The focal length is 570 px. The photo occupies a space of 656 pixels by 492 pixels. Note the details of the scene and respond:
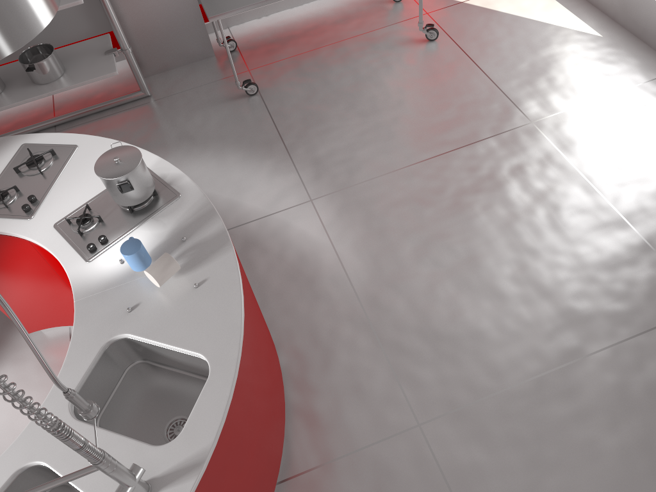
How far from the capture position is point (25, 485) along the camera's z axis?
1756mm

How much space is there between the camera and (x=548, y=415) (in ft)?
8.12

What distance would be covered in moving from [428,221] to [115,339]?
187 cm

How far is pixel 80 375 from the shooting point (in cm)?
188

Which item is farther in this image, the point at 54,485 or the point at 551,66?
the point at 551,66

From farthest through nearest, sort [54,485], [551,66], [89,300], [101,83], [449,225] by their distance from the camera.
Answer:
[101,83] > [551,66] > [449,225] > [89,300] > [54,485]

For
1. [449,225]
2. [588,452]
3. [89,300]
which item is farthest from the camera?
[449,225]

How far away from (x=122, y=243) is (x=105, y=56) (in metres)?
2.31

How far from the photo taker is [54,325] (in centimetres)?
297

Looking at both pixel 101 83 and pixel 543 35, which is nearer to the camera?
pixel 543 35

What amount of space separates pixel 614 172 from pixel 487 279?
1.08 m

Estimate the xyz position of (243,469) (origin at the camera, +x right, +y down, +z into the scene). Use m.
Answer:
(-0.29, 0.77, 1.95)

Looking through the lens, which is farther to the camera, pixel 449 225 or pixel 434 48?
pixel 434 48

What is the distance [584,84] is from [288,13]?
245cm

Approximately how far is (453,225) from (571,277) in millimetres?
670

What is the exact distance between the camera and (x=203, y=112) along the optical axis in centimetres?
411

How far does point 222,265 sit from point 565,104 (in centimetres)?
269

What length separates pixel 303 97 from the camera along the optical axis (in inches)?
160

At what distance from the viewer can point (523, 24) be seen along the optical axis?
428 cm

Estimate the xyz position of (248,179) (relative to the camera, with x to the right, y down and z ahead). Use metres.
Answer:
(-0.51, -0.43, 3.63)

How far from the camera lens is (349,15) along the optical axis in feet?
15.3

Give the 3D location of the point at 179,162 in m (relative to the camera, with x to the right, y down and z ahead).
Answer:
(-1.00, -0.56, 3.81)

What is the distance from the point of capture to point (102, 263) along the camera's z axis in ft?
7.11
